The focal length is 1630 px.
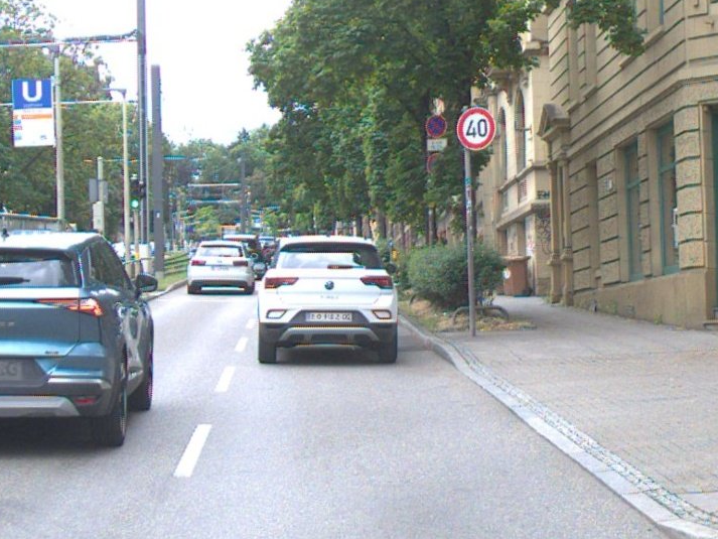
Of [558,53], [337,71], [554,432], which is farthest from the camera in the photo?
[558,53]

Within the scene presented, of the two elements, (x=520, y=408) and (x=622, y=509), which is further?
(x=520, y=408)

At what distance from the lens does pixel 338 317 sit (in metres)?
19.7

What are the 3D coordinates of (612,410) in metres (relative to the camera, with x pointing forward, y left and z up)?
(14.17, -2.22, -1.17)

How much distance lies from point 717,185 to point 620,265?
17.2ft

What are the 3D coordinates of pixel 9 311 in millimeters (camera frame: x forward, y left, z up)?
(10973, 2326, -265)

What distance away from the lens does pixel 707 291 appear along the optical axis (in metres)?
23.3

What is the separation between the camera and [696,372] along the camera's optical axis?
1699 centimetres

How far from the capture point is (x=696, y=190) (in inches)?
925

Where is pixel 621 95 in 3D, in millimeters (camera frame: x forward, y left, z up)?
(28417, -4631, 2925)

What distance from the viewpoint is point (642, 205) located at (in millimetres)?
28850

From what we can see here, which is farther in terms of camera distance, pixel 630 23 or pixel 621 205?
pixel 621 205

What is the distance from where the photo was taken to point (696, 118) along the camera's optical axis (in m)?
23.5

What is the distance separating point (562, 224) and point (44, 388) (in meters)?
24.9

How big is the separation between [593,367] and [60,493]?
9529 millimetres

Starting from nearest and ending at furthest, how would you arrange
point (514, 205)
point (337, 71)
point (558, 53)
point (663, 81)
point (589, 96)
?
point (663, 81) → point (337, 71) → point (589, 96) → point (558, 53) → point (514, 205)

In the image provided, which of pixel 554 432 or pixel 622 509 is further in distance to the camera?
pixel 554 432

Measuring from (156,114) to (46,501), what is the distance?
4745 centimetres

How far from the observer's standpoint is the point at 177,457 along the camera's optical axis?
11844 millimetres

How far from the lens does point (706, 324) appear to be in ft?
76.4

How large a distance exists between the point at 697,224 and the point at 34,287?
14.3 metres

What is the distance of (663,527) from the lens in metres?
8.84

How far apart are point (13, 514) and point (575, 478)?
12.0ft
